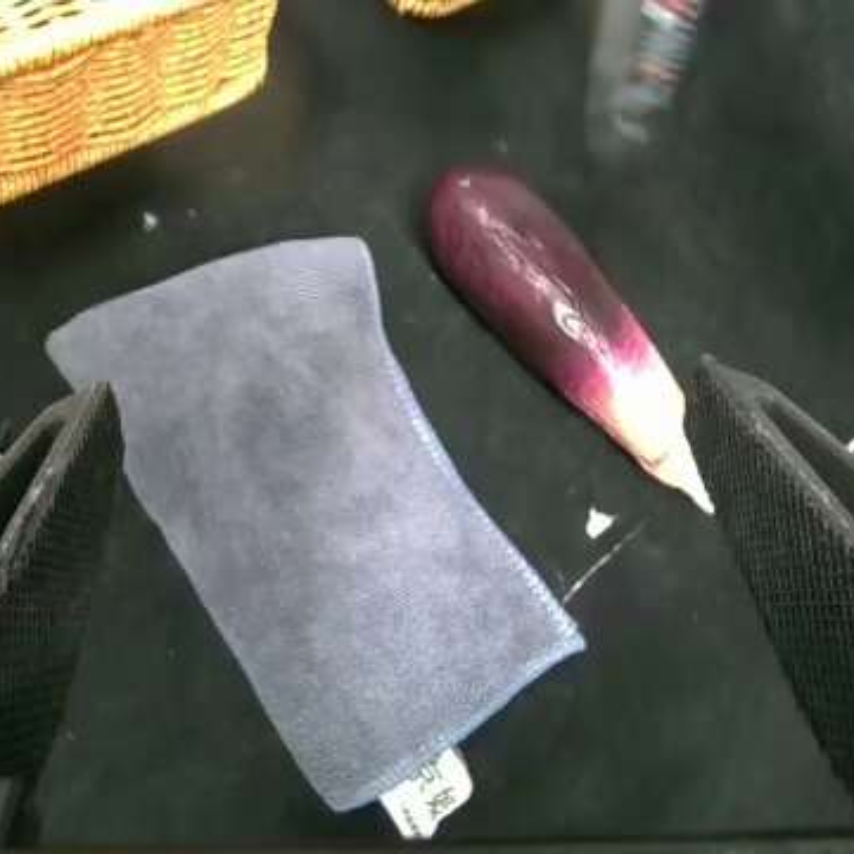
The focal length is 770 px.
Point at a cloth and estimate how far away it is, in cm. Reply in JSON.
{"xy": [390, 617], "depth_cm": 23.5}
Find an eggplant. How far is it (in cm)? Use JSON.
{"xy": [511, 257], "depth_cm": 28.3}
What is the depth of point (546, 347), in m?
0.289
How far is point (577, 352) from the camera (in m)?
0.285
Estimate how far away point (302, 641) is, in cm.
22.5
